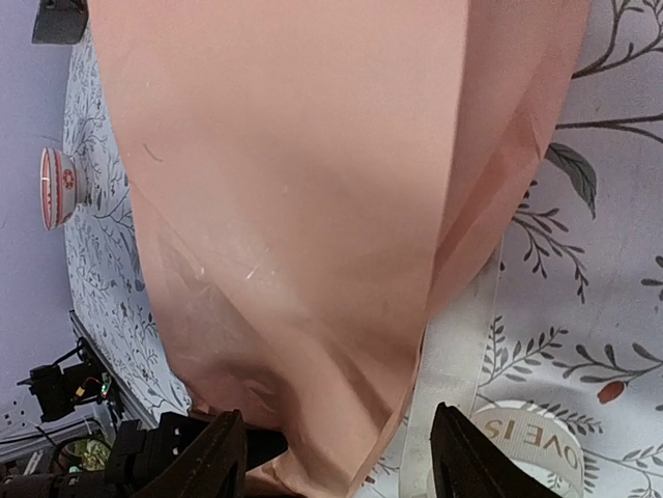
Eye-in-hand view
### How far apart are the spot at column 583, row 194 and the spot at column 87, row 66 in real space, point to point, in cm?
58.0 cm

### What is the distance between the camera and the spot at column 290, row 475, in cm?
18.0 cm

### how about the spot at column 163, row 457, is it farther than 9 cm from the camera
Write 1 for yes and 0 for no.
1

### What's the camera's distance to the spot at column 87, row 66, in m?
0.382 m

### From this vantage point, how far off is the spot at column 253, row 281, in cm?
12.4 cm

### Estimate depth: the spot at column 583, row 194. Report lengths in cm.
9.2 cm

